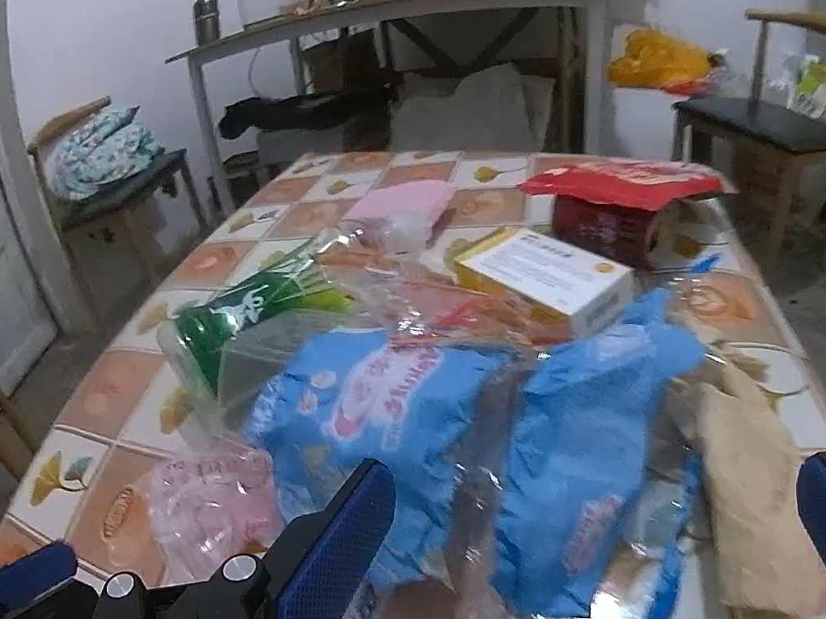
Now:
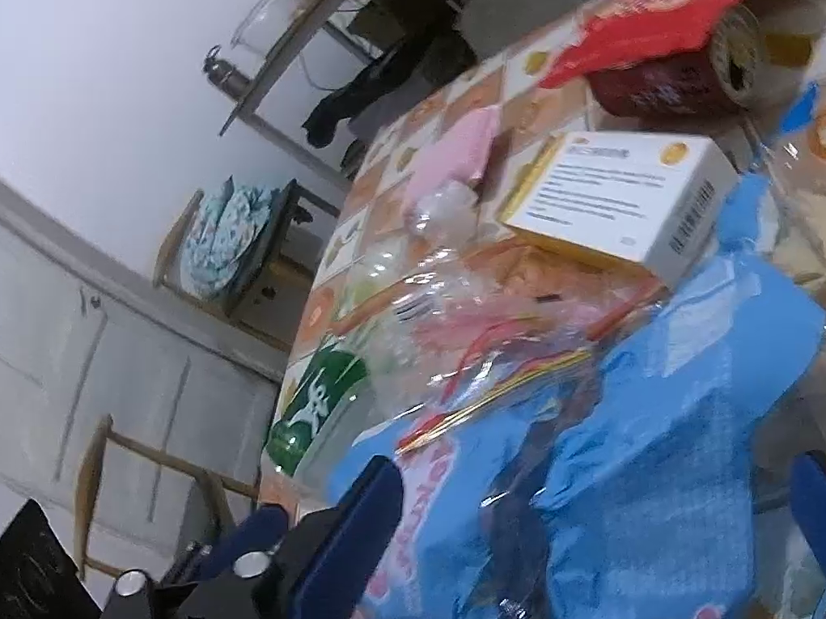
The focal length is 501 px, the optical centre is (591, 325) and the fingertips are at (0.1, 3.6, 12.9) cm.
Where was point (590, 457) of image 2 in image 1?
[562, 376]
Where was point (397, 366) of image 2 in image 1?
[348, 310]
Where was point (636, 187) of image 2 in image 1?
[572, 276]
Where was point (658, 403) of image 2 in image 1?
[607, 361]
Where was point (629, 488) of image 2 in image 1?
[588, 395]
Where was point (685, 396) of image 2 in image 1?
[629, 356]
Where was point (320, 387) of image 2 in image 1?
[258, 298]
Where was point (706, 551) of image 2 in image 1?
[618, 456]
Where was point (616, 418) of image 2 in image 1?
[580, 363]
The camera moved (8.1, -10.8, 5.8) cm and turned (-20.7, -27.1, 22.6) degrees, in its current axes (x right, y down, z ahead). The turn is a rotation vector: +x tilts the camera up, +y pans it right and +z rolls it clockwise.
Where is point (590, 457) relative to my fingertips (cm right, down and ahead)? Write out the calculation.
Match in image 1: (562, 376)
Lens distortion: small
Without the rotation = (562, 376) rotated by (20.7, 27.1, -22.6) degrees = (797, 146)
Disparity in y = 146 - 457 = -311 px
Pixels from centre = 146 - 325 = -179 px
Depth = (focal length * move down - pixels from centre * move ahead) / disparity = (501 * (-10.8) - (-179) * 5.8) / (-311) = (-5410.8 - (-1038.2)) / (-311) = -4372.6 / (-311) = 14.1 cm
Right of the camera = (x - centre x) * depth / focal length = (590 - 591) * 14.1 / 501 = 0.0 cm
Down from the camera = (y - centre y) * depth / focal length = (457 - 325) * 14.1 / 501 = 3.7 cm
From the fingertips = (right, down, depth) - fingertips = (0.0, 3.7, 14.1) - (0.1, 3.6, 12.9) = (-0.1, 0.1, 1.2) cm
Between the fingers? maybe
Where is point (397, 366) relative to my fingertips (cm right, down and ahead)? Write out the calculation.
Match in image 1: (348, 310)
Lens distortion: noticeable, but triangulation still works here
Without the rotation = (348, 310) rotated by (20.7, 27.1, -22.6) degrees = (570, 179)
Disparity in y = 179 - 366 = -187 px
Pixels from centre = 179 - 325 = -146 px
Depth = (focal length * move down - pixels from centre * move ahead) / disparity = (501 * (-10.8) - (-146) * 5.8) / (-187) = (-5410.8 - (-846.8)) / (-187) = -4564 / (-187) = 24.4 cm
Right of the camera ~ -10.0 cm
Down from the camera ~ 2.1 cm
From the fingertips = (right, down, depth) - fingertips = (-10.0, 2.1, 24.4) - (0.1, 3.6, 12.9) = (-10.1, -1.5, 11.5) cm
Between the fingers? no
